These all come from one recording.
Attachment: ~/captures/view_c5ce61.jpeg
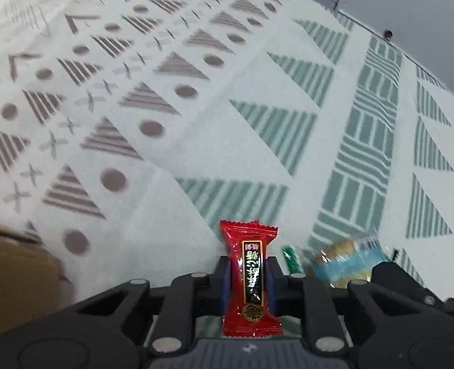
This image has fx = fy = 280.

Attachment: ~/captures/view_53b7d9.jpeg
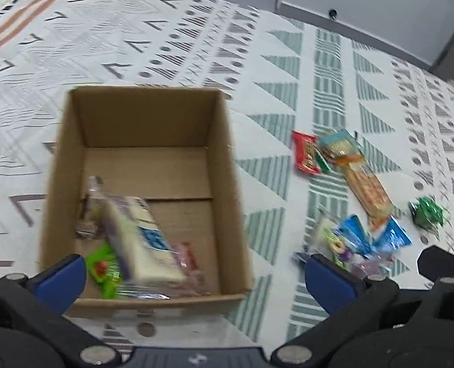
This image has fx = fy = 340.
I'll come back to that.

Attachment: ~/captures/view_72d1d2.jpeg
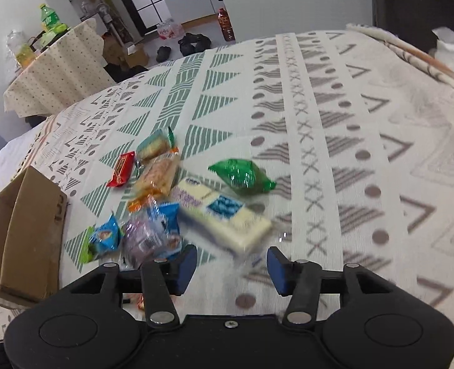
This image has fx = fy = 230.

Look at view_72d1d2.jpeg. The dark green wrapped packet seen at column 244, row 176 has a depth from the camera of 215mm.
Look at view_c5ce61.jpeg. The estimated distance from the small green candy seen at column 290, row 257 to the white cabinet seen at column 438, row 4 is 1371mm.
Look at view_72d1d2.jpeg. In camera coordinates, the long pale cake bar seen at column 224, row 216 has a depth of 206mm.
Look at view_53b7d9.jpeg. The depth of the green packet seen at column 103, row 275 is 279mm.
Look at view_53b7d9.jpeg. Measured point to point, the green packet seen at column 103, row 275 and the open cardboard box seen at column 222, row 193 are 134mm apart.
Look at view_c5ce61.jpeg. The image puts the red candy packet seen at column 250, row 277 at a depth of 135mm.
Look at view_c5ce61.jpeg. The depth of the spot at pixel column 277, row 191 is 195mm.
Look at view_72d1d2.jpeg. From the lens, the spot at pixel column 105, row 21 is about 2179mm away.
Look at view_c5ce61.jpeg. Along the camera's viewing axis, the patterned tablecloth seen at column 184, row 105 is 208mm out.
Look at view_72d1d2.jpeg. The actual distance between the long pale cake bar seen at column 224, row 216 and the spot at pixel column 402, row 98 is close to 285mm.
